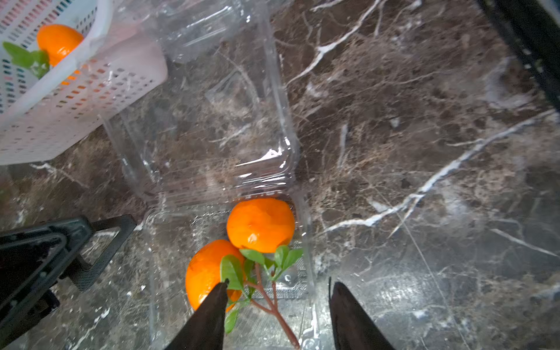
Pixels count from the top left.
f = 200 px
In camera-relative terms, what left/right, up/down and forward/back movement carries the white basket at [51, 110] to the position of the green leafy twig at [286, 257]? 10.4 in right, 5.3 in down and 2.0 in back
Is the claw currently positioned right of the container at [205, 141]? True or false? true
robot gripper, avoid the container at [205, 141]: which vertical image direction? down
Seen from the camera, does the container at [205, 141] have to move closer or farther to get over to the green leafy twig? closer
